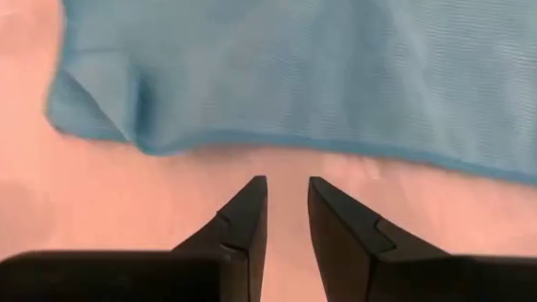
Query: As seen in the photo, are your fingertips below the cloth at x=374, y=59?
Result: Yes.
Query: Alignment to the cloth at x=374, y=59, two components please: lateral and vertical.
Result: Roughly 5.1 centimeters right and 3.6 centimeters up.
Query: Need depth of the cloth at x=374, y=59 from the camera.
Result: Close to 16.6 centimeters.
